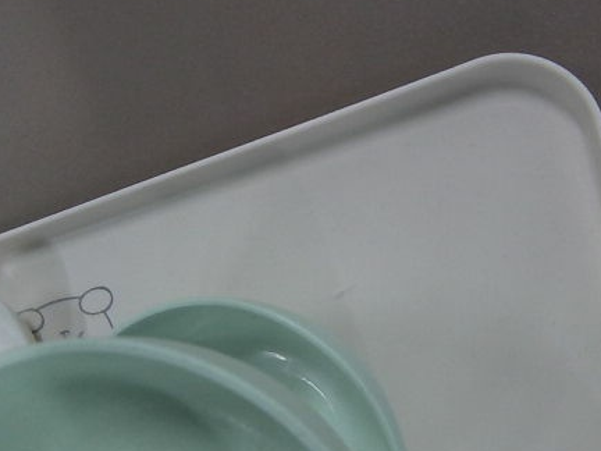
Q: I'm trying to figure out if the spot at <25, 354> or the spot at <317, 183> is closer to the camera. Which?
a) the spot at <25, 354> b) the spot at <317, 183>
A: a
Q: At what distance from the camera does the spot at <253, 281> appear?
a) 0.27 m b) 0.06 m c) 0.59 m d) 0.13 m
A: a
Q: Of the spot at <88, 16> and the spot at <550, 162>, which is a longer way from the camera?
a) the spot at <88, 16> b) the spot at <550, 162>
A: a
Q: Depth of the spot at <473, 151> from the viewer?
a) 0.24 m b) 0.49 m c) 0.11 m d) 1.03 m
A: a
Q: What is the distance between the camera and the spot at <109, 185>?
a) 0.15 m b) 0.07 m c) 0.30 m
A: c
